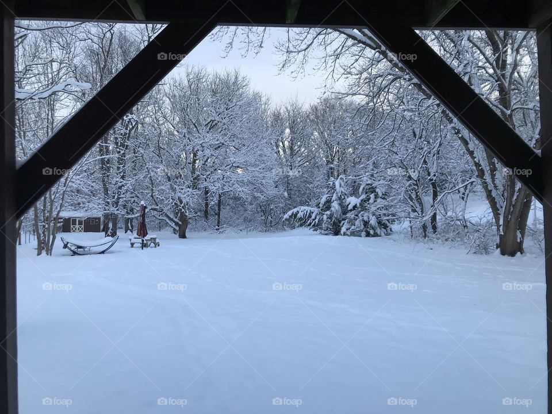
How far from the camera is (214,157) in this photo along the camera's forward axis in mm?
18578

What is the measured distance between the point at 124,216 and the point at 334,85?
1155 cm

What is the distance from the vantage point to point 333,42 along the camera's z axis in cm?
993

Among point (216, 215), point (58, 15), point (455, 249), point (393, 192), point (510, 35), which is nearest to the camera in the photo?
point (58, 15)

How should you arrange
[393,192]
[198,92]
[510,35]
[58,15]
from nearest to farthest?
1. [58,15]
2. [510,35]
3. [393,192]
4. [198,92]

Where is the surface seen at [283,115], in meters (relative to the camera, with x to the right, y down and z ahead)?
(0.45, -5.72, 25.50)

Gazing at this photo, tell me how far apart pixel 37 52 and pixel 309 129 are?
52.8 feet

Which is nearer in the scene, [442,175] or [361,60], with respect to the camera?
[361,60]

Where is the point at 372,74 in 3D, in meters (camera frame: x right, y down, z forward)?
(2.47, -3.40, 10.47)

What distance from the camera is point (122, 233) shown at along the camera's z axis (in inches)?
779

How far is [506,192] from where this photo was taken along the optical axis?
9977 millimetres

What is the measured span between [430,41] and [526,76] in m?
2.41

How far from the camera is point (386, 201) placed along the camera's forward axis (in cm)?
1350

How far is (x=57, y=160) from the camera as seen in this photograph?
2.24 m

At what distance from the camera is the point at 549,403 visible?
2.34 m

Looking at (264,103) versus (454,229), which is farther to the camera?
(264,103)

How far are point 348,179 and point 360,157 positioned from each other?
130cm

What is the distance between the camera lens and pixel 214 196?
20344 millimetres

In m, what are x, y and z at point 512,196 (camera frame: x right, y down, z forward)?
(5.54, -0.25, 9.59)

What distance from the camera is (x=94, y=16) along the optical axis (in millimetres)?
2535

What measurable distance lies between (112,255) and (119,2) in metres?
9.55

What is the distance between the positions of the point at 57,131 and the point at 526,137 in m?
11.0
